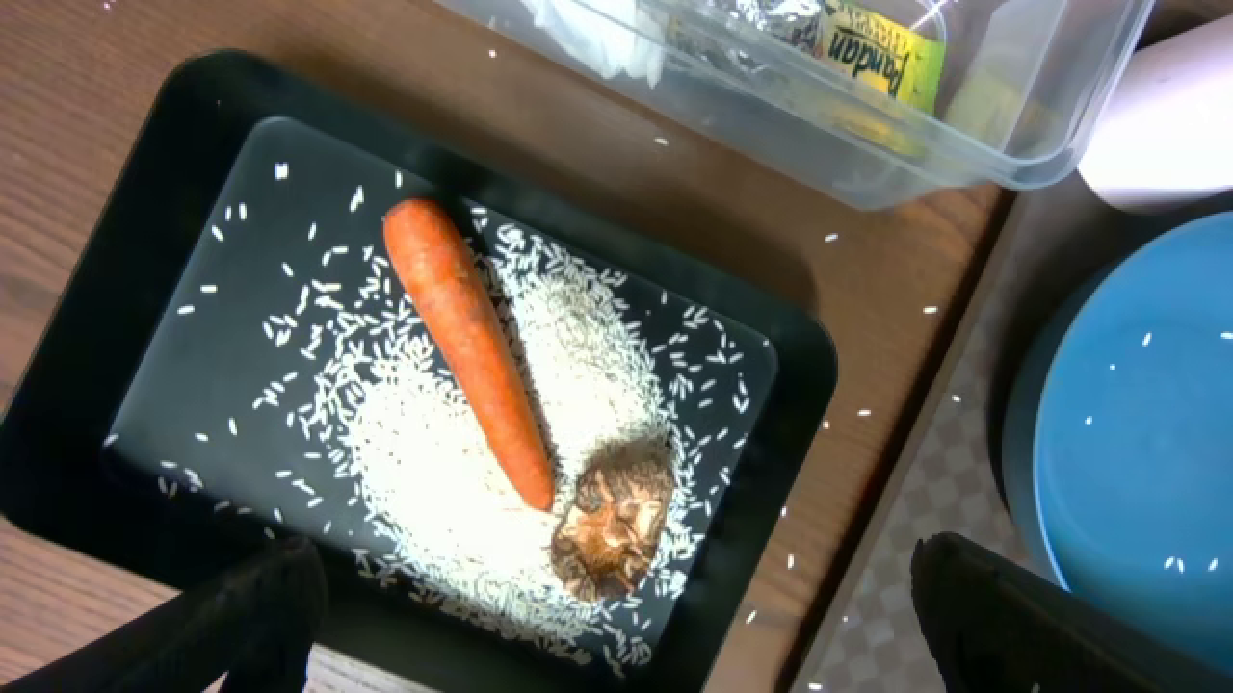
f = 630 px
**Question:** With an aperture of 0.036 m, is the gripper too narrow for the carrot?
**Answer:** no

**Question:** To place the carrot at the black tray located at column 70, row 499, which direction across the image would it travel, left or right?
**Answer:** left

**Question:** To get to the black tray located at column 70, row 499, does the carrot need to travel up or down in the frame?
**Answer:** down

